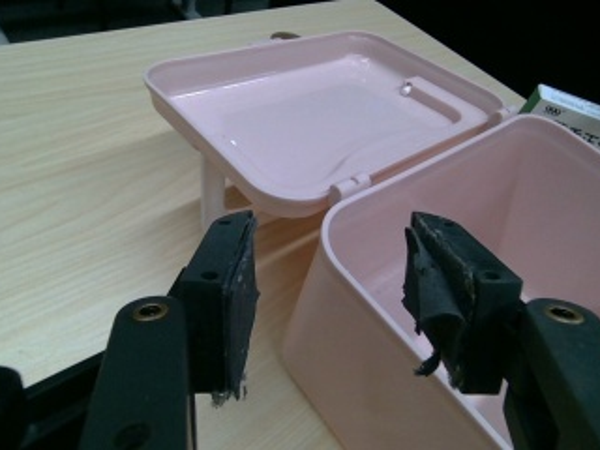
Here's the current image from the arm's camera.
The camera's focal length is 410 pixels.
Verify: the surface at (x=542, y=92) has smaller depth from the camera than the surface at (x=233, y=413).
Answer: no
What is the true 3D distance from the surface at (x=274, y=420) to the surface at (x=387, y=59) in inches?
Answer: Just about 11.6 inches.
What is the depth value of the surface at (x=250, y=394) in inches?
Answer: About 9.6 inches.
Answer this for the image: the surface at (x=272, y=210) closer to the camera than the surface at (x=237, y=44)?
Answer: yes
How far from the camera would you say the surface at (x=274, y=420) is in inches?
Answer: 9.4 inches, roughly.
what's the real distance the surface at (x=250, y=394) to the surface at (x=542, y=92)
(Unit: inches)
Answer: My estimate is 14.7 inches.
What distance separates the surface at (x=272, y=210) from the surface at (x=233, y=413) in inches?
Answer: Roughly 4.9 inches in a straight line.
